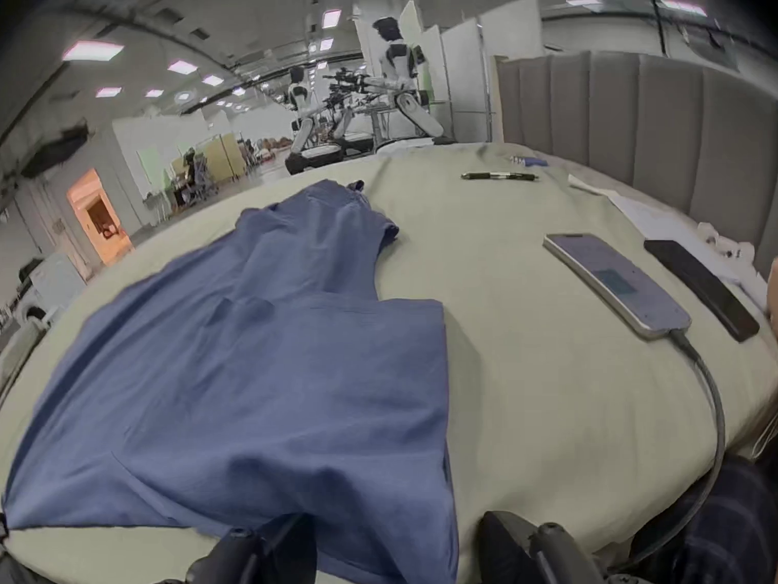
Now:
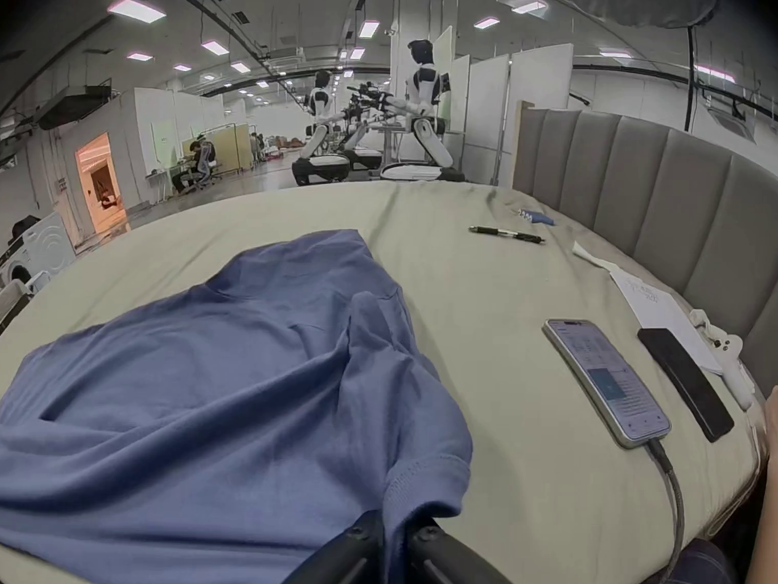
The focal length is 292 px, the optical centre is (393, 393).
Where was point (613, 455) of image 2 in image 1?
[634, 348]
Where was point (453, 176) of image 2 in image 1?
[445, 142]
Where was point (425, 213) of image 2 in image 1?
[417, 171]
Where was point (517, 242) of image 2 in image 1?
[511, 182]
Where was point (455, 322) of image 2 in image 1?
[453, 247]
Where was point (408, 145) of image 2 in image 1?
[396, 122]
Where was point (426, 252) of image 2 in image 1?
[420, 200]
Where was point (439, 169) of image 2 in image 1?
[430, 139]
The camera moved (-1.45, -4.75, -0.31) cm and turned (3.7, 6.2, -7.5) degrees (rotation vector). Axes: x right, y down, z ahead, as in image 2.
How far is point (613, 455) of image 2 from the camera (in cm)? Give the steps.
Match in image 1: (634, 348)
Lens distortion: too large to triangulate
Depth: about 17.7 cm
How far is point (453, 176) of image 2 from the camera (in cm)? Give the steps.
Match in image 1: (445, 142)
Lens distortion: too large to triangulate
Depth: about 198.2 cm
